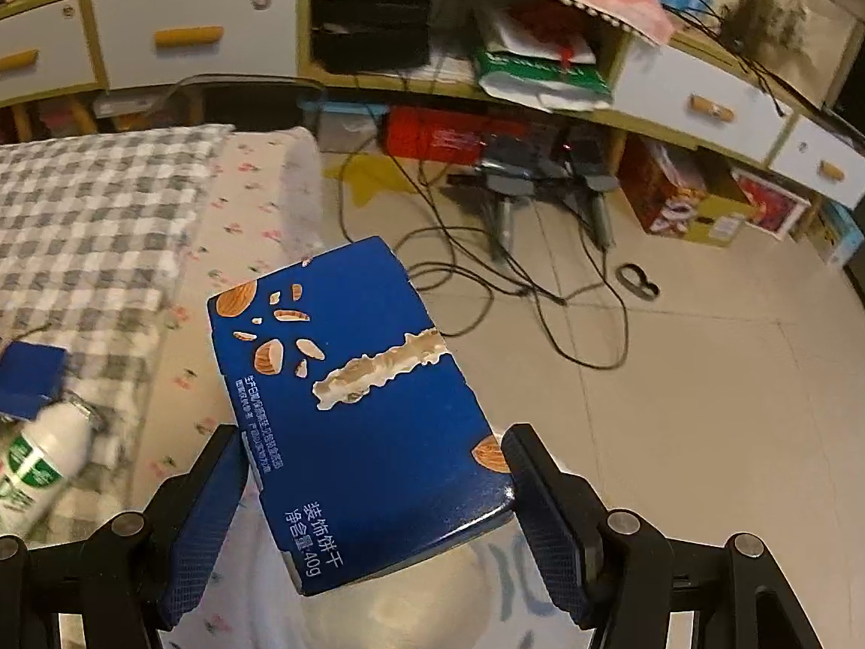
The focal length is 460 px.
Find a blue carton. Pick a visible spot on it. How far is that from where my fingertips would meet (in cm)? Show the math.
Where the fingertips would meet: pixel (379, 441), depth ≈ 12.9 cm
Blue carton: pixel (375, 458), depth ≈ 10.6 cm
Forward = object depth − fingertip depth = 10.6 − 12.9 = -2.3 cm
Right of the fingertips ≈ -0.1 cm
Down from the fingertips ≈ -0.2 cm
Total distance = √(forward² + right² + down²) = √((-2.3)² + (-0.1)² + (-0.2)²) = 2.3 cm
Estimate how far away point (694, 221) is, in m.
0.80
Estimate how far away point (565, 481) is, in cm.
8.8
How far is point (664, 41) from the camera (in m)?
0.57
